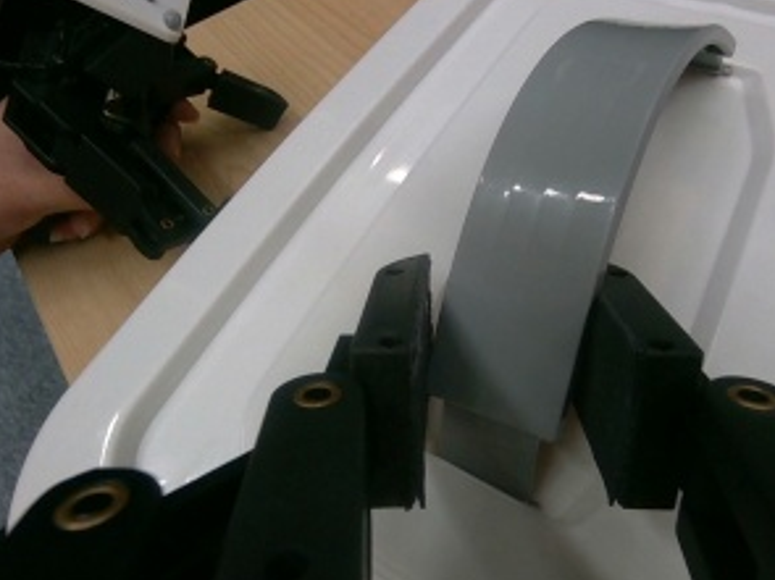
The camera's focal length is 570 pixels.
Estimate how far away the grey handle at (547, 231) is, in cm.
8.9
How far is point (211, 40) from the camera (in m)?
0.41
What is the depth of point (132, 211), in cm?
23.7
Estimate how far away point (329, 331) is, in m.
0.15
